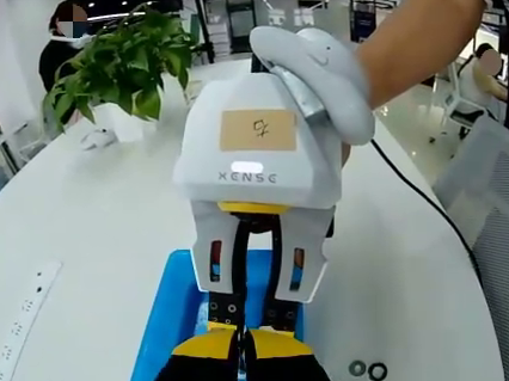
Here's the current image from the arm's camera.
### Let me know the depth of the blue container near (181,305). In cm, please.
It's about 23.2 centimeters away.

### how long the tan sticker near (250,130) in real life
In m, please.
Somewhere around 0.026 meters.

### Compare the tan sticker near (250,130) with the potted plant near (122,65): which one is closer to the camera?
The tan sticker, it seems.

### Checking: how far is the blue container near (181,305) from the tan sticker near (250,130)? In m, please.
I get 0.197 meters.

